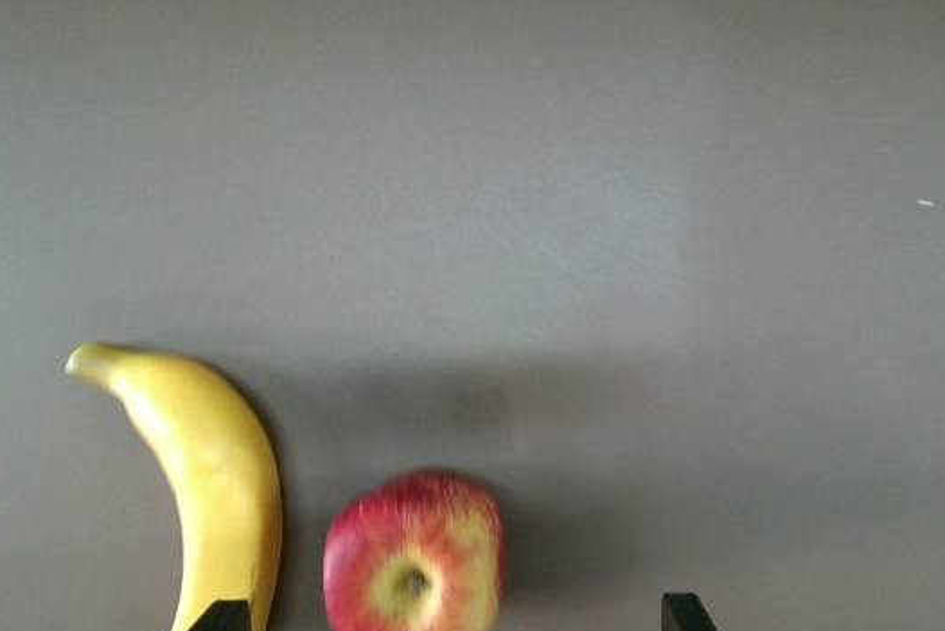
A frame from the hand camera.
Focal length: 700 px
Vertical direction in the photo, the curved yellow banana to the apple: down.
From the camera's view, the curved yellow banana is located, with respect to the hand, on the left.
direction to move the curved yellow banana to reach the apple, left or right: right
